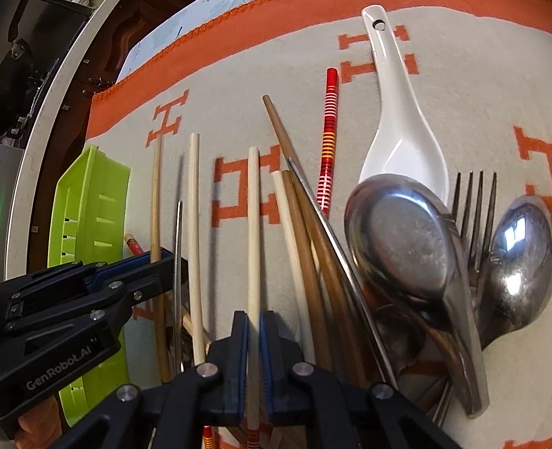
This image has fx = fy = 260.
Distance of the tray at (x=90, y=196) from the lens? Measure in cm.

17.2

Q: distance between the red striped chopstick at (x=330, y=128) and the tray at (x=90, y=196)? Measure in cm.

18.5

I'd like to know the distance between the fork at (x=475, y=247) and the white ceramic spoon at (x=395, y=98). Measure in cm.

7.9

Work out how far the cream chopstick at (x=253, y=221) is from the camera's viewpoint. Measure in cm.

13.8

